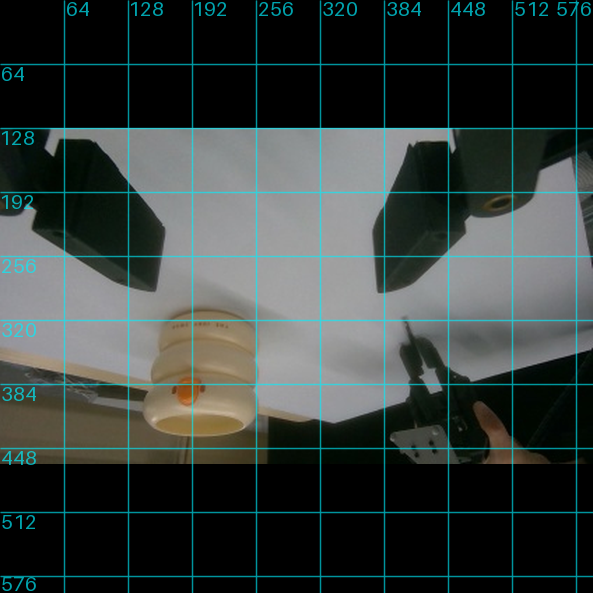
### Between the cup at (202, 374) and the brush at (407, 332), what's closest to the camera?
The cup

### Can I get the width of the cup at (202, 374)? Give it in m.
0.098 m

